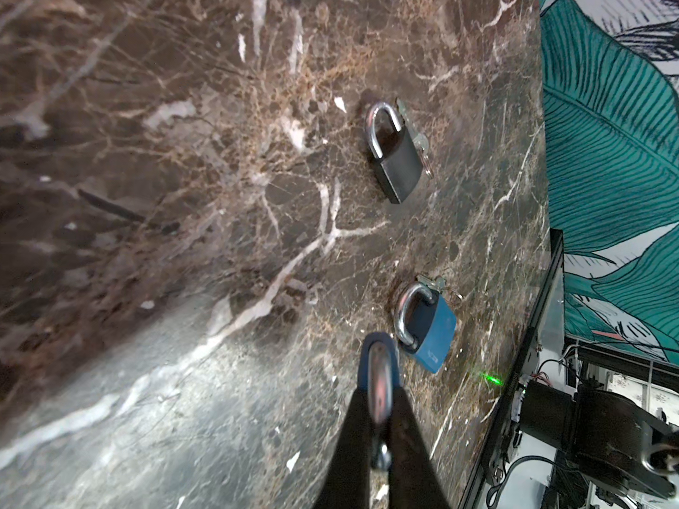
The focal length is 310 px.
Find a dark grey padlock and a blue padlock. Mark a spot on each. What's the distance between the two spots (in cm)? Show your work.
Dark grey padlock: at (397, 161), depth: about 17.1 cm
Blue padlock: at (425, 326), depth: about 20.9 cm
Offset across the image: about 9.9 cm
Depth offset = 20.9 - 17.1 = 3.8 cm
Total distance = sqrt(offset across the image^2 + depth offset^2) = sqrt(9.9^2 + 3.8^2) = 10.6 cm
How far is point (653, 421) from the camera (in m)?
0.327
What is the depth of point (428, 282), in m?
0.224
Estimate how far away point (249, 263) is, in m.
0.123
